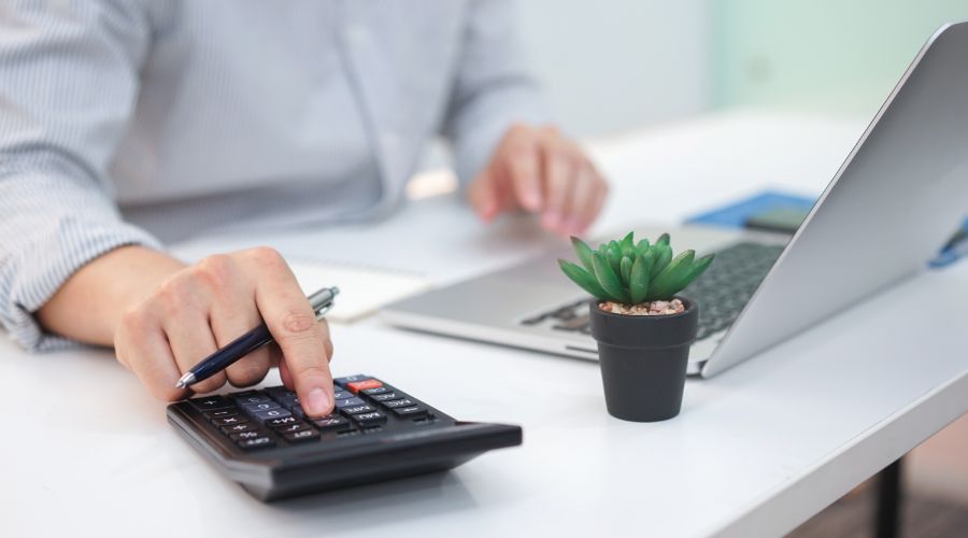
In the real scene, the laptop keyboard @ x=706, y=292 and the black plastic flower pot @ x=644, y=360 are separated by 24.1 cm, point to point.
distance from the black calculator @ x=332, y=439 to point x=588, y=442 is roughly 15.8 cm
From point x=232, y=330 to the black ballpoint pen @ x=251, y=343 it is 1.9 cm.
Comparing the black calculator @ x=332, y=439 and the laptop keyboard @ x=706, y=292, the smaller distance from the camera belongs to the black calculator.
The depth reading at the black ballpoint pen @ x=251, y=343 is 101.2 cm.
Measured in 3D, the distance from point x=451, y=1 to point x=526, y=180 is 30.2 cm.
